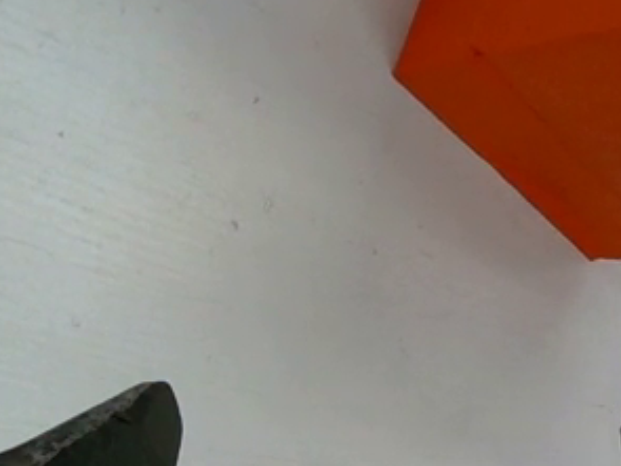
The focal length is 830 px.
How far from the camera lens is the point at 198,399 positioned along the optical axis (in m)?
0.349

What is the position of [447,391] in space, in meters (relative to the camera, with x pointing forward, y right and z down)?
(0.443, 0.075, 0.086)

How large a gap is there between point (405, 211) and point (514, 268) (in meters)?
0.096

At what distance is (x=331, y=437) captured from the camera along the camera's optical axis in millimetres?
392

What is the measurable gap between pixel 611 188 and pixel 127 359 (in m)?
0.265

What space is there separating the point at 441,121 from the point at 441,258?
7.3 centimetres

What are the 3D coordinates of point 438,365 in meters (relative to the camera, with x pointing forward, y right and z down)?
(0.440, 0.070, 0.072)

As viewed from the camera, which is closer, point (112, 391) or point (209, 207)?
point (112, 391)

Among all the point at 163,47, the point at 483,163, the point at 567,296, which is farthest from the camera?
the point at 567,296

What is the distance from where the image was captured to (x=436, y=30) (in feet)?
1.351

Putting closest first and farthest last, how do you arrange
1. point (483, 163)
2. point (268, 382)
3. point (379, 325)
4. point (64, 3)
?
1. point (64, 3)
2. point (268, 382)
3. point (379, 325)
4. point (483, 163)

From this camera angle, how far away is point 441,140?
444 millimetres

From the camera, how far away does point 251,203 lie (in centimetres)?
36.9

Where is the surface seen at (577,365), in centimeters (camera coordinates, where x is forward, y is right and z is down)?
(52.1, 17.5, 8.7)

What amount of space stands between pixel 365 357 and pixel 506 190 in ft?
0.468

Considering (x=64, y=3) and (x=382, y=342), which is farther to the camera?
(x=382, y=342)

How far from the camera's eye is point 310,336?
1.267 feet

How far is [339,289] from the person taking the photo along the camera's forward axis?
39.8cm

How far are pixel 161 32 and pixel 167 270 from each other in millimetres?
94

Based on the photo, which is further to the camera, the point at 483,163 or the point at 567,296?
the point at 567,296

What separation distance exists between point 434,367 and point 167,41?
8.34 inches

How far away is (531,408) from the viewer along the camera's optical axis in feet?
1.607

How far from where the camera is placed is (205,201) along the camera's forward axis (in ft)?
1.166
